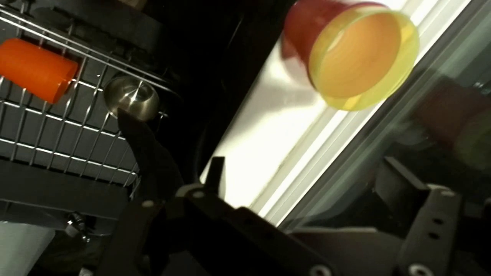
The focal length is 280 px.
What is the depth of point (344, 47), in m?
0.207
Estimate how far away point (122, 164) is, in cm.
61.9
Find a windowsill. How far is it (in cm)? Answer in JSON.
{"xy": [264, 153], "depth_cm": 37.7}
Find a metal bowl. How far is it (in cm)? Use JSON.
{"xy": [132, 96], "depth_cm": 49.0}
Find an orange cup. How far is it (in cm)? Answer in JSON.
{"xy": [36, 71], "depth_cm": 40.2}
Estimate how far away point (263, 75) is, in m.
0.309
